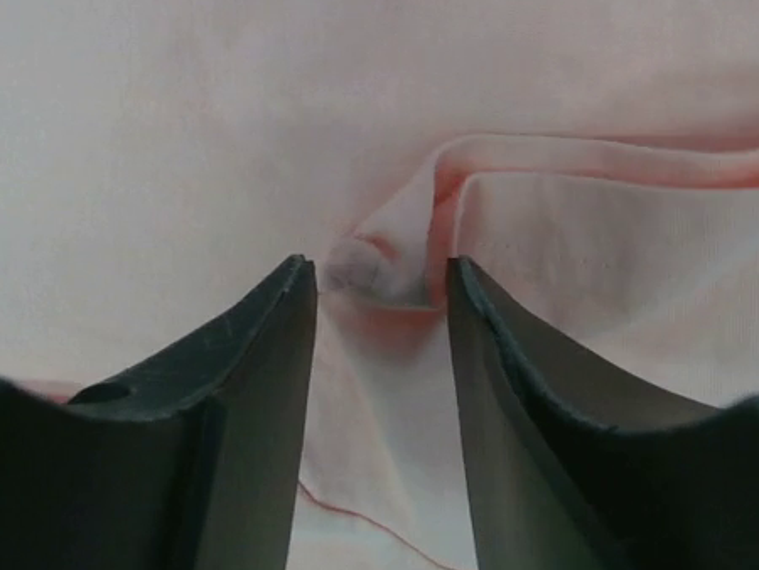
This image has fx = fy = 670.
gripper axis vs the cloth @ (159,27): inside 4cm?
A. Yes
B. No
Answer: B
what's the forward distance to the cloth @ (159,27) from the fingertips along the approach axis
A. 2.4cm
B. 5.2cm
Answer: B
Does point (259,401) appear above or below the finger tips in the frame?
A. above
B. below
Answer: B
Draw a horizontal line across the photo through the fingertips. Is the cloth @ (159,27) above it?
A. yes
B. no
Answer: A
